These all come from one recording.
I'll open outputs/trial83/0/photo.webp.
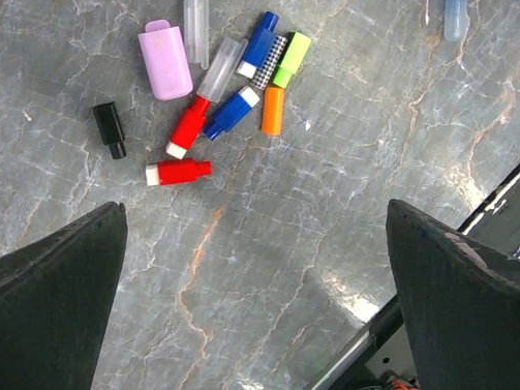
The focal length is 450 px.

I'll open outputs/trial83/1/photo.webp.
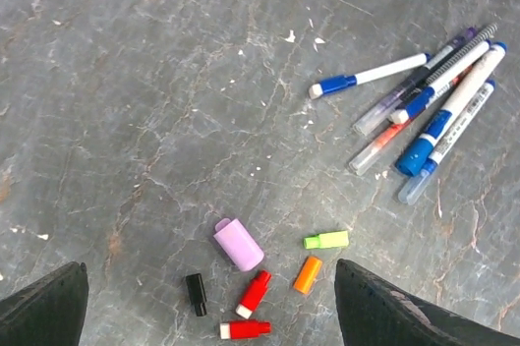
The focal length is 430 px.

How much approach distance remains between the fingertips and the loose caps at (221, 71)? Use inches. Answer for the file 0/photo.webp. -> ~5.2 in
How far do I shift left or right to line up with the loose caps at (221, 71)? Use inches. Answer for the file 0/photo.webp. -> 0.8 in left
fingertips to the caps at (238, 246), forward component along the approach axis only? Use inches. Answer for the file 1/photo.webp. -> ~4.5 in
